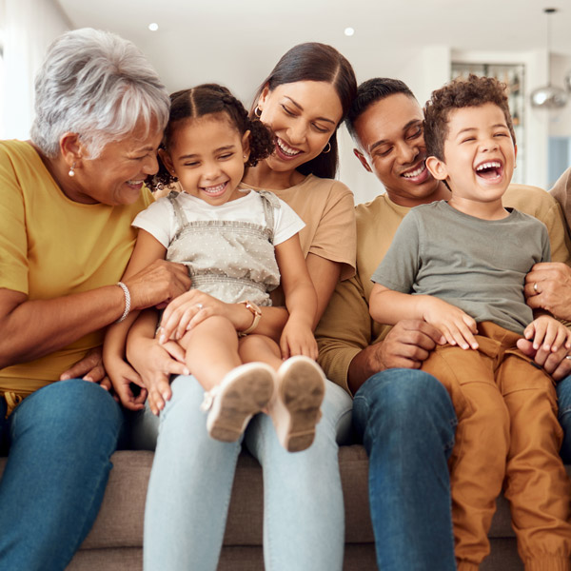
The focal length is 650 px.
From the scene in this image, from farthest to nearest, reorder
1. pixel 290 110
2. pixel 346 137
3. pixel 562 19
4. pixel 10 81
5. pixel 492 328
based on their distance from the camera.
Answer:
pixel 346 137 > pixel 562 19 > pixel 10 81 > pixel 290 110 > pixel 492 328

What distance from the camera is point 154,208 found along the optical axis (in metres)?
1.58

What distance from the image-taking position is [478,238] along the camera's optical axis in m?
1.56

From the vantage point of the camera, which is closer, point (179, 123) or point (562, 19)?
point (179, 123)

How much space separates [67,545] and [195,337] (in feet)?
1.40

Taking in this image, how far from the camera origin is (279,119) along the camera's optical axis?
6.00 ft

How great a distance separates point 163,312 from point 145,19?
5.74 m

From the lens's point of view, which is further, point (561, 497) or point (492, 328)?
point (492, 328)

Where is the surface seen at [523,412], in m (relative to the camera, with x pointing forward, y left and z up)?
(1.31, -0.48, -0.26)

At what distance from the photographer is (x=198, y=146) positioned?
153cm

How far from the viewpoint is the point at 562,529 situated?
3.81 feet

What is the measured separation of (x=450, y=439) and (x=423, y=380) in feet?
0.39

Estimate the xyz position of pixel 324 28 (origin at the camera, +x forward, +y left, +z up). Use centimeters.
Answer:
(656, -40, 260)

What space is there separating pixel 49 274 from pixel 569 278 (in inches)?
46.7

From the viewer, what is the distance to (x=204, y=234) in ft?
5.08

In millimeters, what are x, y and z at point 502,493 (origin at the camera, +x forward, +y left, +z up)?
(1291, -432, -414)

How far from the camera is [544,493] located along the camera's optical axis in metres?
1.18

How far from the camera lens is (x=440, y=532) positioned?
107cm

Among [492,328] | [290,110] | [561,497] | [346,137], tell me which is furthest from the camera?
[346,137]

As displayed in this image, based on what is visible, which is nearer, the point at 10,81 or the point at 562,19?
the point at 10,81

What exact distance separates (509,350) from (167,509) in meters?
0.80

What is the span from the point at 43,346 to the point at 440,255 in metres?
0.91

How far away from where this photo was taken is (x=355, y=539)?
128 cm
